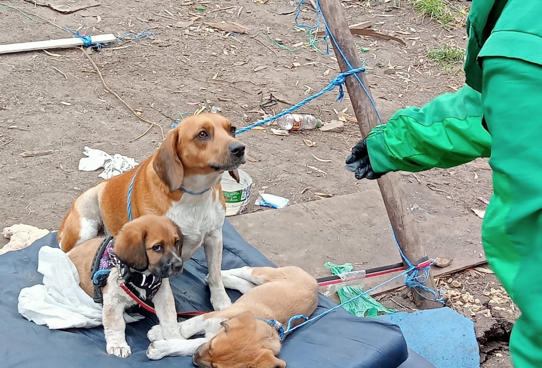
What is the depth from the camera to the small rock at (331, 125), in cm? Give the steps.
Edges: (319, 128), (344, 128)
Actual size across the view ≈ 36.4 cm
Size in the image = 344 − 319 = 25 px
Focal length ≈ 550 px
Depth = focal length × actual size / size in the image = 550 × 36.4 / 25 = 800.8 cm
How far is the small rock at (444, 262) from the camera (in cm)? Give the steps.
Edges: (434, 260), (451, 263)
Actual size across the view ≈ 16.6 cm
Size in the image = √((451 − 434)² + (263 − 260)²) = 17 px
Depth = focal length × actual size / size in the image = 550 × 16.6 / 17 = 537.1 cm
